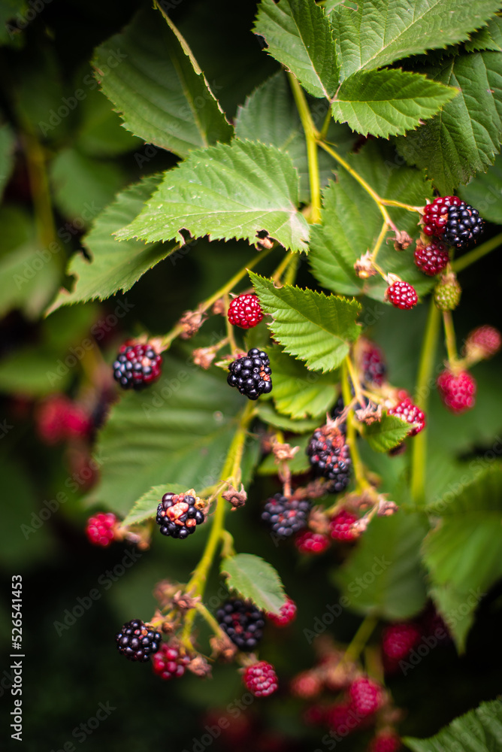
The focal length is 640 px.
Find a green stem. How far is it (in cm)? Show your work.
Location: (217, 517)
Endpoints: (183, 641), (251, 402)
Size in pixels = sqrt((251 - 183)^2 + (641 - 402)^2) = 248 px
Physical size ≈ 8.8 cm
Depth = focal length * physical size / size in pixels = 640 * 8.8 / 248 = 22.7 cm
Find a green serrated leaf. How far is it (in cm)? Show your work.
Location: (227, 198)
Endpoints: (116, 234), (297, 190)
Size in pixels = sqrt((297 - 116)^2 + (234 - 190)^2) = 186 px
Physical size ≈ 6.3 cm
Depth = focal length * physical size / size in pixels = 640 * 6.3 / 186 = 21.7 cm
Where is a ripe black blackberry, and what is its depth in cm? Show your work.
Location: (331, 456)
Endpoints: (321, 426), (342, 490)
Size in pixels = sqrt((342 - 321)^2 + (490 - 426)^2) = 67 px
Physical size ≈ 2.3 cm
Depth = focal length * physical size / size in pixels = 640 * 2.3 / 67 = 22.0 cm
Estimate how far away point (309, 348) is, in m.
0.21
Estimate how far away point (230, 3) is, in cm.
25.8
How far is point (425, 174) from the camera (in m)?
0.22
